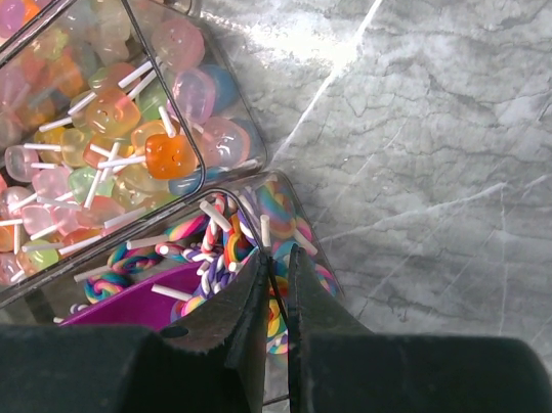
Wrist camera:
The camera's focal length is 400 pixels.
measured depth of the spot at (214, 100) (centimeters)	17
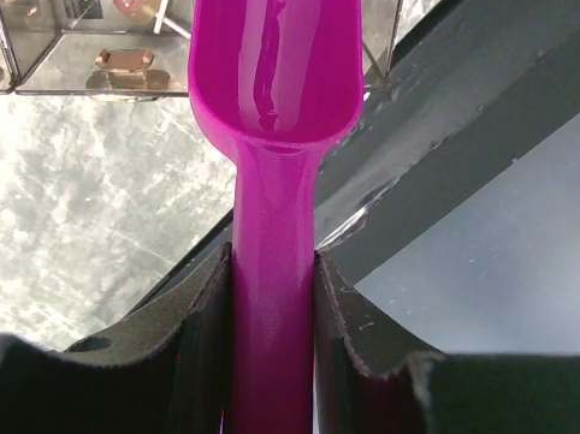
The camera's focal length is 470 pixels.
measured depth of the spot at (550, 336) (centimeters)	46
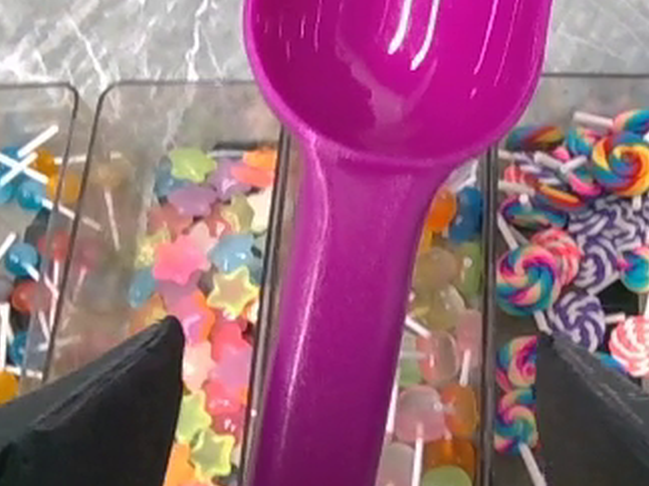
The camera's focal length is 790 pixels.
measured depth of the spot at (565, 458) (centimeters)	12
